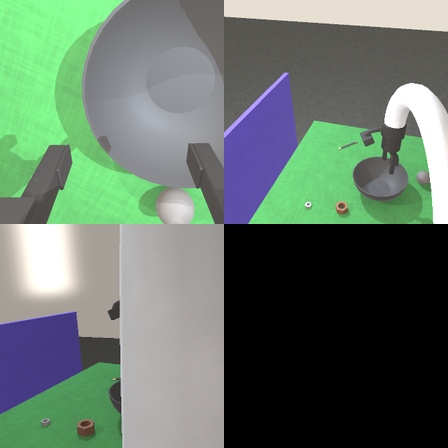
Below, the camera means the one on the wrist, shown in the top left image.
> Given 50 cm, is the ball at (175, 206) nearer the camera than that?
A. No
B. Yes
B
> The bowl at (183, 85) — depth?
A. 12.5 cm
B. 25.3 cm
B
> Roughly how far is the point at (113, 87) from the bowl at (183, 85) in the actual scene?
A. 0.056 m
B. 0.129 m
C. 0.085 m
C
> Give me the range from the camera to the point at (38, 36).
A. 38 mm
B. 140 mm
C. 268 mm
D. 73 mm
C
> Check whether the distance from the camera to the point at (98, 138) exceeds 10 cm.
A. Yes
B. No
A
